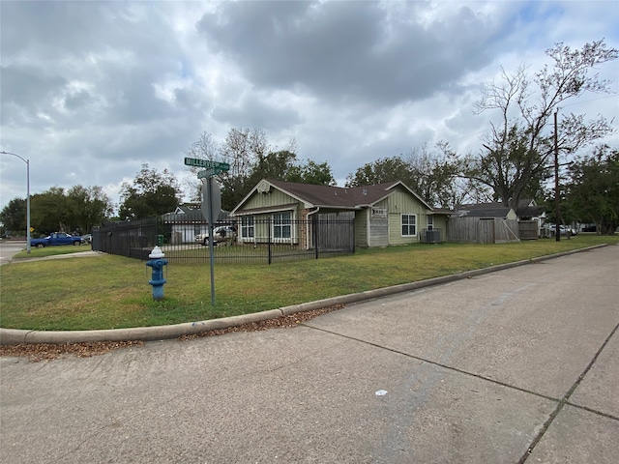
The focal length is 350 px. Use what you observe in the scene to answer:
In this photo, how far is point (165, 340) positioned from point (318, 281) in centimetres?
450

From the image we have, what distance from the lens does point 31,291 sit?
8508 millimetres

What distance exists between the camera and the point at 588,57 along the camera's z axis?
30062 millimetres

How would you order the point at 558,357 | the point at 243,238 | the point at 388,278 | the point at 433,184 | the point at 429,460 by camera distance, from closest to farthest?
the point at 429,460 < the point at 558,357 < the point at 388,278 < the point at 243,238 < the point at 433,184

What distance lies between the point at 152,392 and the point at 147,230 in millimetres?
12879

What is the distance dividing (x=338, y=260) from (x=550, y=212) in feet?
89.8

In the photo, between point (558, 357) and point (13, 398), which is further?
point (558, 357)

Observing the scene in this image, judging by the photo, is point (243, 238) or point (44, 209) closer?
point (243, 238)

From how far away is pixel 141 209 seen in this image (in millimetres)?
55000

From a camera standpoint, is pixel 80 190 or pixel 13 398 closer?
pixel 13 398

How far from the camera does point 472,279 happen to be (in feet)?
33.0

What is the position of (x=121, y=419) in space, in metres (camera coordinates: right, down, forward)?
(-1.62, 1.61, 3.05)

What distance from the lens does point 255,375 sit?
3852 millimetres

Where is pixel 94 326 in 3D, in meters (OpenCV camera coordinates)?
(-3.24, 1.42, 5.33)

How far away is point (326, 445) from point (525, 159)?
38997 millimetres

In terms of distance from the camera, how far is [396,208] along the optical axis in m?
24.0

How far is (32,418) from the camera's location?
3.13m

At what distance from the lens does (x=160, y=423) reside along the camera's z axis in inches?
116

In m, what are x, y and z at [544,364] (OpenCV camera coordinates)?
(2.62, 1.49, 3.96)

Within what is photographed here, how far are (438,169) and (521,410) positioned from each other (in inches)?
1712

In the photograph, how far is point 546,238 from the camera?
114ft

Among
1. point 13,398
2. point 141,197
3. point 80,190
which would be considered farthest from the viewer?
point 80,190

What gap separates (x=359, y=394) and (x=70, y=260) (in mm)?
18749
